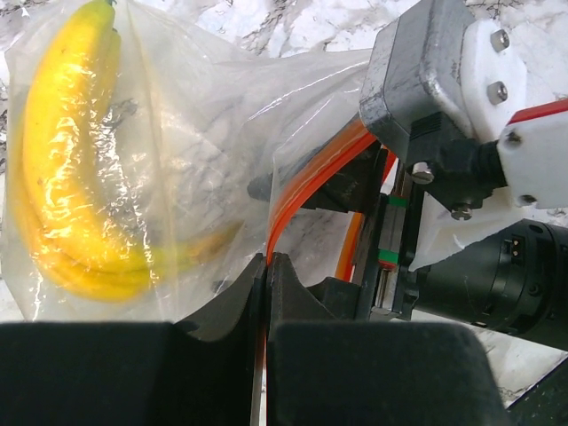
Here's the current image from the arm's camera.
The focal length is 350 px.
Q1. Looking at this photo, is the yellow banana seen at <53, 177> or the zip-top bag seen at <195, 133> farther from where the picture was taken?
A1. zip-top bag

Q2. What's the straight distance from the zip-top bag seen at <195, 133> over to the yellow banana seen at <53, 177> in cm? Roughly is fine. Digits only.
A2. 10

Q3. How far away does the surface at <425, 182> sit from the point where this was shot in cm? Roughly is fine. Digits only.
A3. 10

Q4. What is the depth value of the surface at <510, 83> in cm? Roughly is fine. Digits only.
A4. 10

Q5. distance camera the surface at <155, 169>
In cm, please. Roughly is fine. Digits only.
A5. 25

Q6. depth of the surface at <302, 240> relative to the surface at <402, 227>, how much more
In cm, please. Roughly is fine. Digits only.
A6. 13

